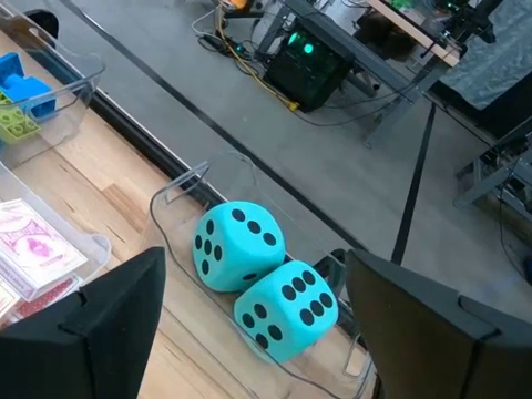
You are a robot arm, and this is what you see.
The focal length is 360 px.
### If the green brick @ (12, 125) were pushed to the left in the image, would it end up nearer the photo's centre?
no

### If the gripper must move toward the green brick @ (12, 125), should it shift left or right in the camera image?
left

